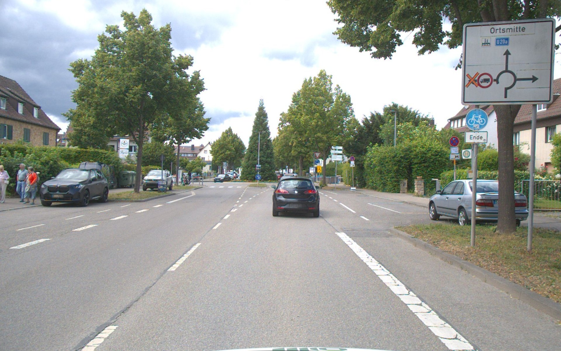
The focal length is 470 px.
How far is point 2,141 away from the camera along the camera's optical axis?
47.6 metres

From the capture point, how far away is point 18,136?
50.6 m

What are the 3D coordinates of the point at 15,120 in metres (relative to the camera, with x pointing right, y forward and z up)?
(-28.05, 49.05, 5.20)

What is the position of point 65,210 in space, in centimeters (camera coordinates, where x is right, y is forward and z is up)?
(-927, 1987, -150)

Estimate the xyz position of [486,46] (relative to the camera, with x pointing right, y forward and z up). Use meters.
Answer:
(3.90, 9.13, 2.32)

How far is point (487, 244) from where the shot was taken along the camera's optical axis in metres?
9.54

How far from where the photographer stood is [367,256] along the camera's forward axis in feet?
29.4

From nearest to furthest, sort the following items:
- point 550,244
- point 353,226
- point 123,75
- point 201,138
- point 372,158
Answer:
point 550,244
point 353,226
point 123,75
point 372,158
point 201,138

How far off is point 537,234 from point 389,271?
16.7 ft

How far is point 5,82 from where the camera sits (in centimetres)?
5655

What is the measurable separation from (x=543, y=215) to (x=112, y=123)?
22.5 m

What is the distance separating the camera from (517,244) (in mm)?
9546

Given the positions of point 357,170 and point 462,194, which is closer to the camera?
point 462,194

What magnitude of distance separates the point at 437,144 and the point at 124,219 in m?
26.7

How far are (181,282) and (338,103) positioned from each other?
40423 millimetres

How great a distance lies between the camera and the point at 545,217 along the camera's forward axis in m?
16.3

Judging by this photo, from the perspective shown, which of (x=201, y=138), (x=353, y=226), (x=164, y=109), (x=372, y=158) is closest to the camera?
(x=353, y=226)

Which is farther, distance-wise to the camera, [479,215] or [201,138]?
[201,138]

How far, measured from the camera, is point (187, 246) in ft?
32.7

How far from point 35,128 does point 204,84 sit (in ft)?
107

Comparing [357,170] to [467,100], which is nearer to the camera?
[467,100]

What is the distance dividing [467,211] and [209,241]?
764 centimetres

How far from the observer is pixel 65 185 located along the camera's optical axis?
20.8m
